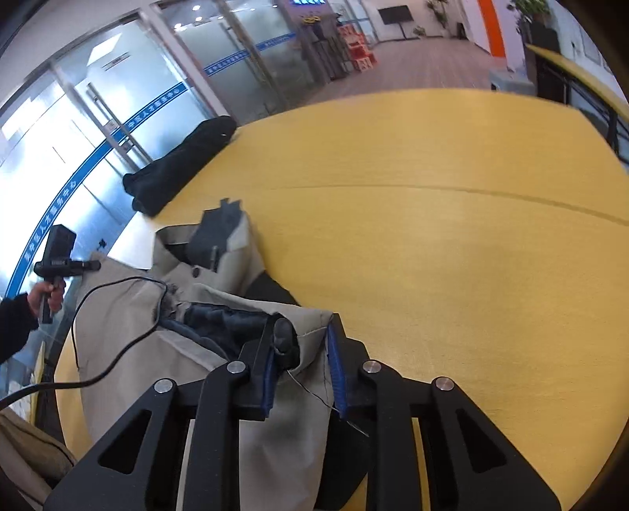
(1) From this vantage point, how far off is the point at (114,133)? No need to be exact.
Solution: From where the picture was taken, the point at (114,133) is about 128 centimetres away.
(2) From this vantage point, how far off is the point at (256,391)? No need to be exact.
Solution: From where the picture was taken, the point at (256,391) is about 7 centimetres away.
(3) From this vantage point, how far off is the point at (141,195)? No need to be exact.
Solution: From where the picture was taken, the point at (141,195) is about 56 centimetres away.
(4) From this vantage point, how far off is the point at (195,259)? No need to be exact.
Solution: From where the picture was taken, the point at (195,259) is about 31 centimetres away.
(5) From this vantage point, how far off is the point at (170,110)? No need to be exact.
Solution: From where the picture was taken, the point at (170,110) is about 169 centimetres away.
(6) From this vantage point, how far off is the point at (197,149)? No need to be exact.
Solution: From where the picture was taken, the point at (197,149) is about 63 centimetres away.
